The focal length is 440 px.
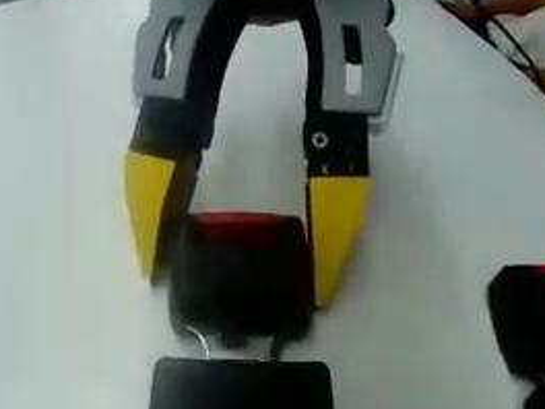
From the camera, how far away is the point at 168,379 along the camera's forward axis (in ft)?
0.35

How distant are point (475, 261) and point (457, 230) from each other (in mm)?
21

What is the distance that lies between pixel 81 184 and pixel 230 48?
106mm

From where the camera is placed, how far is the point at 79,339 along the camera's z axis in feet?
0.49

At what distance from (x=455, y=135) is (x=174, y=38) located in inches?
8.19

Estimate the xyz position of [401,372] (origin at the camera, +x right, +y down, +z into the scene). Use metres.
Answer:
(0.050, 0.061, 0.151)

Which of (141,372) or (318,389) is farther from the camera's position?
(141,372)

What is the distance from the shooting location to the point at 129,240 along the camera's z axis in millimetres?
190

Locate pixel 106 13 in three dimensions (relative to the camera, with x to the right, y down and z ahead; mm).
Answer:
(-187, -236, 461)

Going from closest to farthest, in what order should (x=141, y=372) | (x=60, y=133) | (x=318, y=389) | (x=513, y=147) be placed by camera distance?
(x=318, y=389)
(x=141, y=372)
(x=60, y=133)
(x=513, y=147)

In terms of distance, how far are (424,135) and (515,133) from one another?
3.80 inches

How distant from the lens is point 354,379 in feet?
0.48

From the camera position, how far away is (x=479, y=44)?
1.582 feet

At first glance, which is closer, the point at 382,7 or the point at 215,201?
the point at 382,7

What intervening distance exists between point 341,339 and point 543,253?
0.451 ft

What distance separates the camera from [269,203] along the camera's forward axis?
21.5 centimetres

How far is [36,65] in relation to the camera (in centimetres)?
34.6

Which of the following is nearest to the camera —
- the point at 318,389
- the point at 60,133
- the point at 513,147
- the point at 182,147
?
the point at 318,389

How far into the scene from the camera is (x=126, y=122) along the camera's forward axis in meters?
0.27

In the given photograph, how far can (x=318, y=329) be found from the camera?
16.3cm

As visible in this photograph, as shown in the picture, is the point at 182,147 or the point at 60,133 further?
the point at 60,133

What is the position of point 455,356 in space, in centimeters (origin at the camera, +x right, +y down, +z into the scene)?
(7.5, 5.8, 15.8)

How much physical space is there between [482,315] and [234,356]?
0.11 meters
